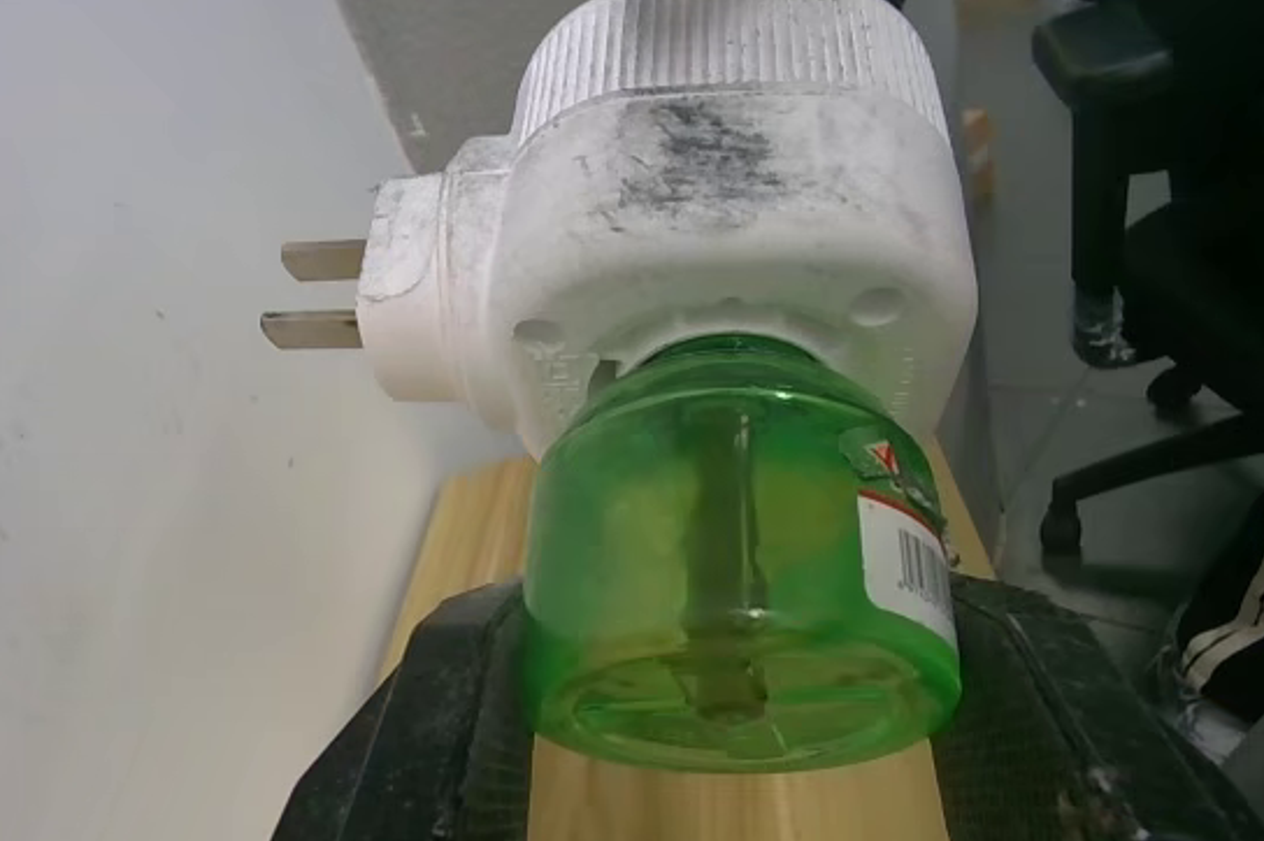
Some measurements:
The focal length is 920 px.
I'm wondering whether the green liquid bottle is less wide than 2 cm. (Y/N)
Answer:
N
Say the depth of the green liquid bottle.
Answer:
From where the picture was taken, the green liquid bottle is about 7 cm away.
